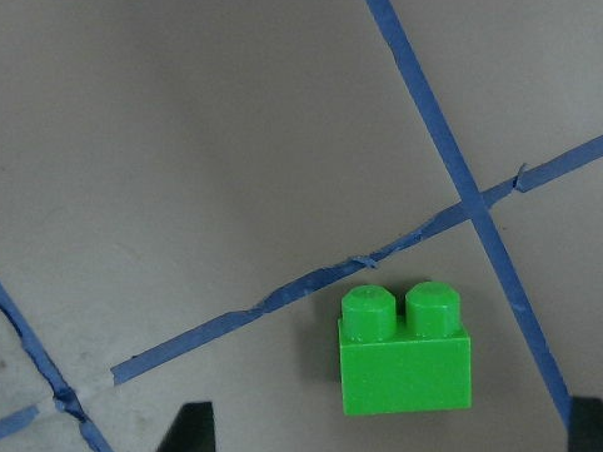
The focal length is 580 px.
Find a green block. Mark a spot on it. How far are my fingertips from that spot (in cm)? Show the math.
Where the fingertips would meet: pixel (388, 412), depth ≈ 16.0 cm
Green block: pixel (402, 362), depth ≈ 27.8 cm
Ahead = object depth − fingertip depth = 27.8 − 16.0 = 11.8 cm
Right of the fingertips ≈ 1.5 cm
Down from the fingertips ≈ 1.9 cm
Total distance = √(ahead² + right² + down²) = √(11.8² + 1.5² + 1.9²) = 12.0 cm
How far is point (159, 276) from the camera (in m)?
0.298
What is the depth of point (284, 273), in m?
0.300
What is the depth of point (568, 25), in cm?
27.7
